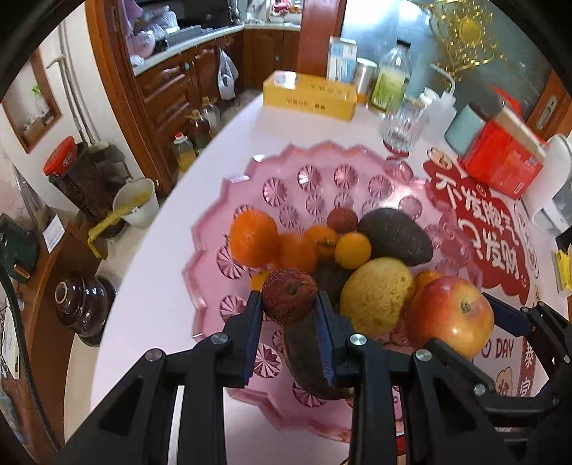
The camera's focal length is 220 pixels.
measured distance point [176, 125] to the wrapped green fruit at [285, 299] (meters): No wrapped green fruit visible
the yellow box camera depth (meters): 0.34
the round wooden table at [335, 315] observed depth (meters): Round wooden table not visible
pixel of the dark red wrinkled fruit: [289, 299]
yellow fruit pixel: [376, 297]
bottle pixel: [389, 81]
